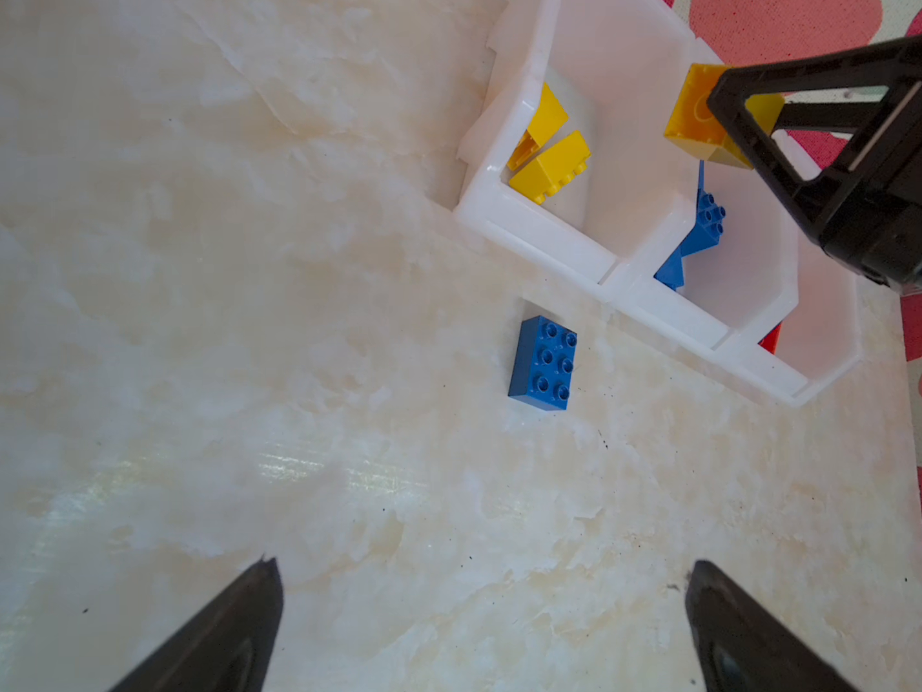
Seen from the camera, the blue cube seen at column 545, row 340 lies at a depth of 267 millimetres.
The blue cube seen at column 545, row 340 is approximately 36 millimetres in width.
